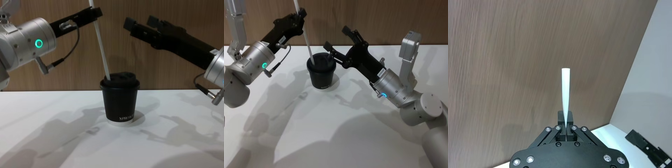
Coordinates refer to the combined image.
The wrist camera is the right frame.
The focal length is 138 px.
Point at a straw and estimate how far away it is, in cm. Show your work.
Pixel: (565, 94)
Edges: (565, 67), (565, 131)
Span in the image = 131 − 67 = 64 px
Physical span ≈ 7.3 cm
Depth = focal length × physical span ÷ span in the image = 138 × 7.3 ÷ 64 = 15.7 cm
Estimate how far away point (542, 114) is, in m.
0.389
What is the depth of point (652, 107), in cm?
58.0
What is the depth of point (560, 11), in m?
0.306
